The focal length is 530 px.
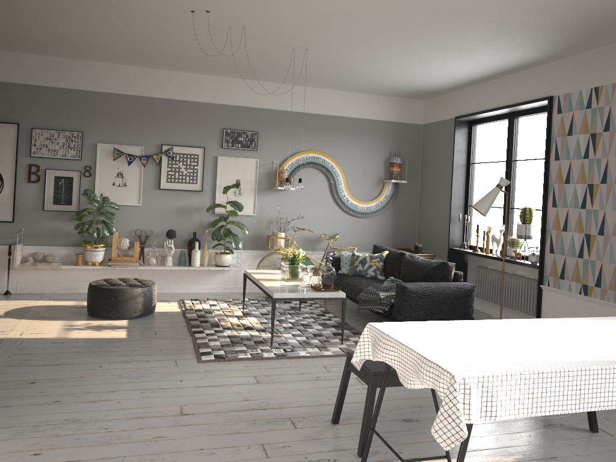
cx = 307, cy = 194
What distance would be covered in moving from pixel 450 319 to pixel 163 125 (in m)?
4.42

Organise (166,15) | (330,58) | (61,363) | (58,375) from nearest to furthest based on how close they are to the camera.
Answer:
(58,375) → (61,363) → (166,15) → (330,58)

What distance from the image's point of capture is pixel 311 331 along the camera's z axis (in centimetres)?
554

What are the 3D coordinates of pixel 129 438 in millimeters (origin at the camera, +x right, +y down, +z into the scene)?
(-1009, 1379, 3012)

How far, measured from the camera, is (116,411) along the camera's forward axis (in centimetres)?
335

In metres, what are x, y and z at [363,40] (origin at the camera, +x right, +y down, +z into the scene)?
(0.55, -1.54, 5.32)

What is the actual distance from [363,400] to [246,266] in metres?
4.02

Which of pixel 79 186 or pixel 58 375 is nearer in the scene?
pixel 58 375

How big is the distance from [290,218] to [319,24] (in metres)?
3.44

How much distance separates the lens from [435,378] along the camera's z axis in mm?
2102

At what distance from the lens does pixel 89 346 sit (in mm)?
4668

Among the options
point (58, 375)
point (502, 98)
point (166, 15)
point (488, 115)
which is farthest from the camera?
point (488, 115)

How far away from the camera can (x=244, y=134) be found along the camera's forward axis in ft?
24.6

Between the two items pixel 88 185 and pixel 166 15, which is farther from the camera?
pixel 88 185

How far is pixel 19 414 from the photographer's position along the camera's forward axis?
3248 mm

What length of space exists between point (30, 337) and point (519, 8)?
16.6 feet

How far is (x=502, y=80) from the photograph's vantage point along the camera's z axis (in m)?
6.54

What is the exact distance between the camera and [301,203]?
7.78m

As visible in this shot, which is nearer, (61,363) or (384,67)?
(61,363)

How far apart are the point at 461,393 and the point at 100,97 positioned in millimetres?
6249

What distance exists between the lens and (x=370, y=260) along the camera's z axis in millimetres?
6815

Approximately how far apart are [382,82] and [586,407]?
5.57 meters

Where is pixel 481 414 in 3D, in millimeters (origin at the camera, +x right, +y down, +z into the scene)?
(664, 843, 2038)
